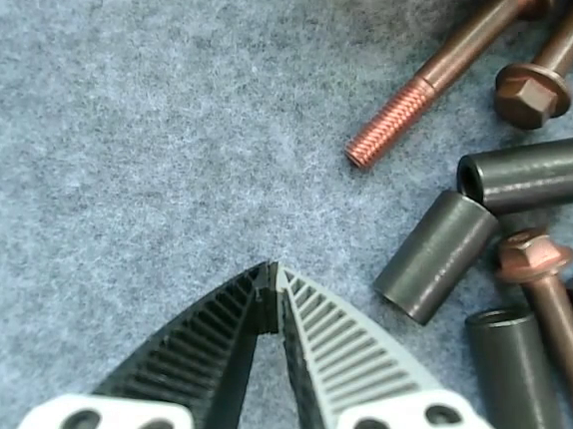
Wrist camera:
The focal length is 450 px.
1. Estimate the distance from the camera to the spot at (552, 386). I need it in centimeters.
11.2 cm.
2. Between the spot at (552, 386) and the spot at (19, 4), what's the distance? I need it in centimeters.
17.4 cm.
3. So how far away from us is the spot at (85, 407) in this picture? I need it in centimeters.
7.2 cm.
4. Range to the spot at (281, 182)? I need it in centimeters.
12.4 cm.
